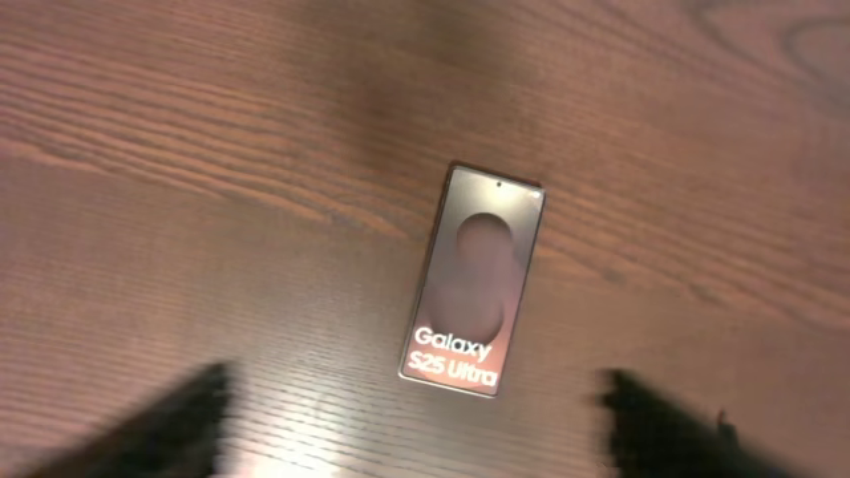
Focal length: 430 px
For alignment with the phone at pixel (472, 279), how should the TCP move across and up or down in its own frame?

right 3.4cm, then down 9.9cm

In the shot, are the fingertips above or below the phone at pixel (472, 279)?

below

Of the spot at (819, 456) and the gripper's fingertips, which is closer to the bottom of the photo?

the spot at (819, 456)

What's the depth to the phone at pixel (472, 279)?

approximately 32.8cm

